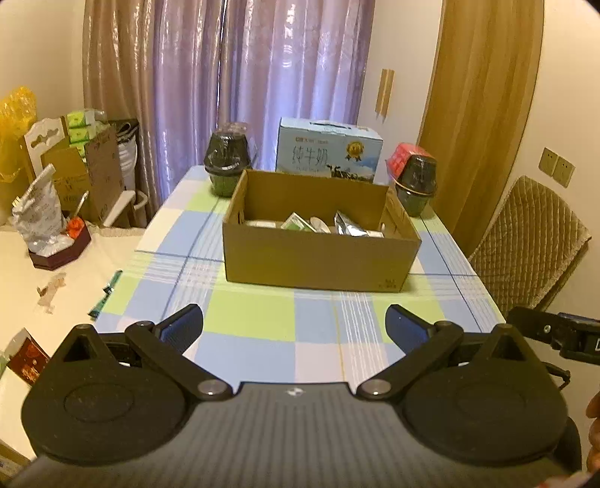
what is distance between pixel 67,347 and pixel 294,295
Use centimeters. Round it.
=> ~44 cm
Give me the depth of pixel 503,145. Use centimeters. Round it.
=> Depth: 84 cm.
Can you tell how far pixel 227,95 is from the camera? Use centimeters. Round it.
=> Close to 144 cm.
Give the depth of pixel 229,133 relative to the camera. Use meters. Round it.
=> It's roughly 0.66 m from the lens.
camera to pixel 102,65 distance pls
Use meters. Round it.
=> Close to 1.25 m.
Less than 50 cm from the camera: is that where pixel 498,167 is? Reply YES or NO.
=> NO
